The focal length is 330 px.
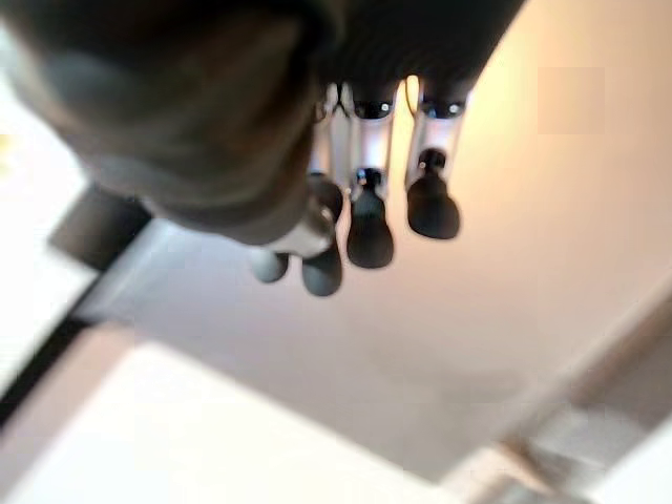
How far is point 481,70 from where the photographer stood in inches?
3.47

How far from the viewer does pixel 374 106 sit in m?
0.111

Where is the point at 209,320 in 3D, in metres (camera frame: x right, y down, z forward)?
(-0.094, 0.045, 0.282)

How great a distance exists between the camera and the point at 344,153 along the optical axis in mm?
164

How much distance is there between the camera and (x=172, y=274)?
0.265m

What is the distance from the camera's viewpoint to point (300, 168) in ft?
0.215

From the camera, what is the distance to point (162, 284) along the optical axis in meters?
0.267

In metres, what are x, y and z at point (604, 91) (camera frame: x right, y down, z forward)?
(0.235, -0.146, 0.273)

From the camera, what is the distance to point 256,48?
4.2 cm

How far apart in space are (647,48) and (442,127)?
0.285m

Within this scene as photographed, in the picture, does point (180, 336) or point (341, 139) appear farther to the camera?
point (180, 336)

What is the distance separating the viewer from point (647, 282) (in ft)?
1.059

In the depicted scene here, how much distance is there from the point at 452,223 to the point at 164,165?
0.391ft

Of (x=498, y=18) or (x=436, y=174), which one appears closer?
(x=498, y=18)

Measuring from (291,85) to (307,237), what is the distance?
4.3cm

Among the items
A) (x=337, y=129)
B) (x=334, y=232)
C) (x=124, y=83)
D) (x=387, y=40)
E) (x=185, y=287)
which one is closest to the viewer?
(x=124, y=83)

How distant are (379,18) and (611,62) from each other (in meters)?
0.330

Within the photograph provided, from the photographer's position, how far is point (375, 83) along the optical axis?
0.080 meters

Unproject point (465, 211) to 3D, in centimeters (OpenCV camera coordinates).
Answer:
(12.7, -4.9, 28.9)

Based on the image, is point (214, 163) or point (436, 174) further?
point (436, 174)

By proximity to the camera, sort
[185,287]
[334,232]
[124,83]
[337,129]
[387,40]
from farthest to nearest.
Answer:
1. [185,287]
2. [337,129]
3. [334,232]
4. [387,40]
5. [124,83]

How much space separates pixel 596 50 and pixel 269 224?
13.64 inches
